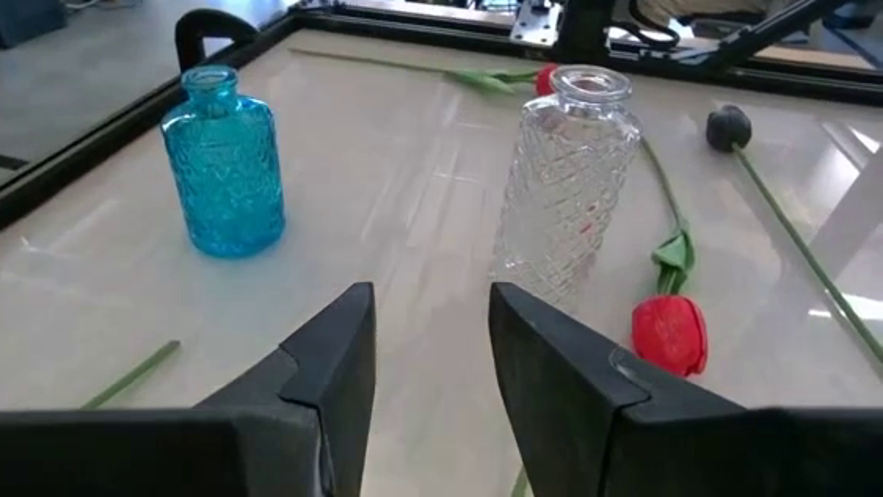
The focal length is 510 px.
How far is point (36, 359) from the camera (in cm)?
25.7
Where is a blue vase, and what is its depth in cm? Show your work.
Location: (225, 162)
Endpoints: (208, 67), (236, 255)
Span in pixels = √((236 − 208)² + (255 − 67)²) = 190 px
Real span ≈ 11.3 cm
Distance = focal length × real span / span in pixels = 510 × 11.3 / 190 = 30.3 cm
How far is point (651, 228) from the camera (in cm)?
36.1
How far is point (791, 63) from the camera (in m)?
0.577
